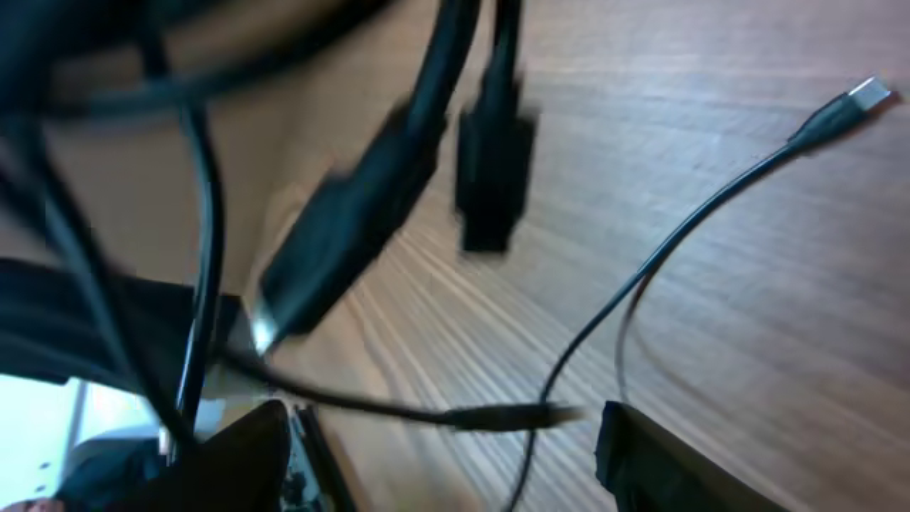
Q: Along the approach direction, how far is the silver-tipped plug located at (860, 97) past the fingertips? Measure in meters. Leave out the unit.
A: 0.091
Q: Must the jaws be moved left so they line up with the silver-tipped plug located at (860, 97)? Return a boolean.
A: False
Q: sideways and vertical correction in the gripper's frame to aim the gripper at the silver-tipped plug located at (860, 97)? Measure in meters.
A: 0.138 right, 0.056 up
